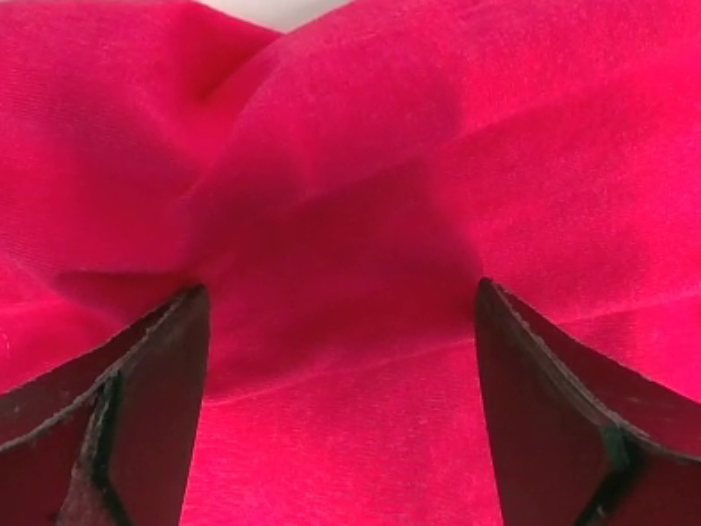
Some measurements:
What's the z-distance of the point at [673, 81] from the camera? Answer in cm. 13.3
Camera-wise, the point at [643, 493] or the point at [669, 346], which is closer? point at [643, 493]
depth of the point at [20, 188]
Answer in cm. 14.4
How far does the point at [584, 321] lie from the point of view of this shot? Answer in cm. 15.9
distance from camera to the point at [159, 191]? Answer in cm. 14.1
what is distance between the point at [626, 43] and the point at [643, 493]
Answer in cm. 9.0
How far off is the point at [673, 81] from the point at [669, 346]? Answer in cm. 6.3
